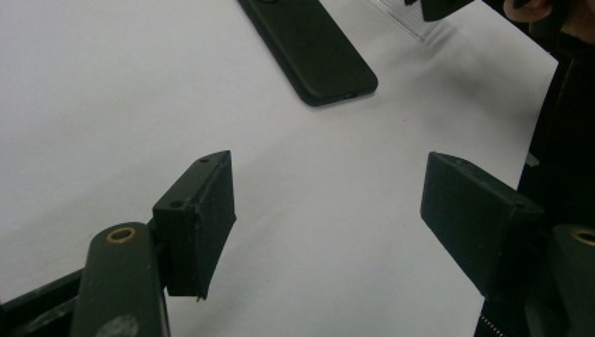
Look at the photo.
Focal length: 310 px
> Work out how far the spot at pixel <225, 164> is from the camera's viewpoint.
97 millimeters
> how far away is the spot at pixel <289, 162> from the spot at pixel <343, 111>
69 millimeters
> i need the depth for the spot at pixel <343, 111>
235 millimeters
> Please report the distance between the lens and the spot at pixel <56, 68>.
169 millimeters
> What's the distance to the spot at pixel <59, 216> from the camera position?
136 millimeters
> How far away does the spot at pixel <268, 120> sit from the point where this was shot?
205 millimeters
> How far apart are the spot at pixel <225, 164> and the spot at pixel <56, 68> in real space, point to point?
144 millimeters
